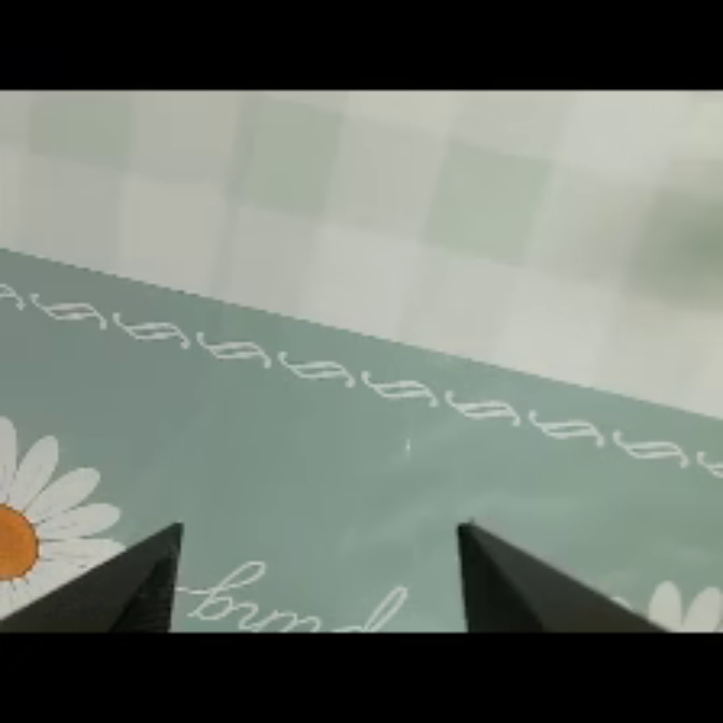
- Distance from camera: which is greater, the point at [201, 592] or the point at [414, 214]?
- The point at [201, 592]
- What depth would a depth sensor at the camera report for the point at [298, 434] (centimetres)? Say it as you would aloud.
- Thirty-two centimetres
- For this image, is the point at [285, 366] less than 60 centimetres away from the camera? (yes/no)
- Yes
- Who's farther from the camera here, the point at [395, 221] or the point at [253, 585]?
- The point at [253, 585]
- How far do you reckon the point at [285, 366] is from the point at [395, 221] (centimetres)? Say it as you would aloud.
- Seven centimetres
- Where along the depth axis is the point at [137, 301], counting from the camera (centimetres)? Say it as you would aloud.
- Thirty-one centimetres
- What is the true 3D distance from the point at [253, 585] to the point at [298, 434] (centimetres)? Say it as you would aloud.
- Seven centimetres
